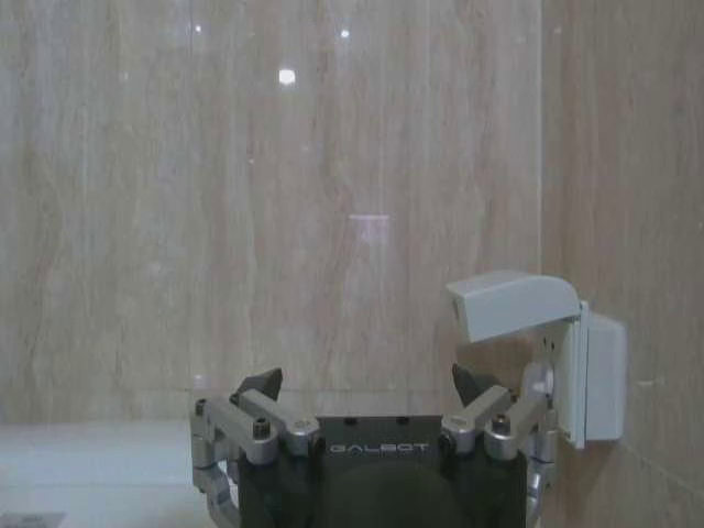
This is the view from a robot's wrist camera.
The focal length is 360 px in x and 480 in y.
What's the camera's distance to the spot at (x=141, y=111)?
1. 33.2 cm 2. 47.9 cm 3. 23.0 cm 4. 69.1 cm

2

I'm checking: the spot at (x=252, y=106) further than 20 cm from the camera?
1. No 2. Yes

2

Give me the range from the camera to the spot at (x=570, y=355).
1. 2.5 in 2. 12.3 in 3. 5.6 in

2

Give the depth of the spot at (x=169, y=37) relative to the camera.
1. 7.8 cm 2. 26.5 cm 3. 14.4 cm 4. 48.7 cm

4

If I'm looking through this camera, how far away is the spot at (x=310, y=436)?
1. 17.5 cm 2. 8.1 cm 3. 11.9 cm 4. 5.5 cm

3

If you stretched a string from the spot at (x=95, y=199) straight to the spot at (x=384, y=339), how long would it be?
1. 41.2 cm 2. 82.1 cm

1

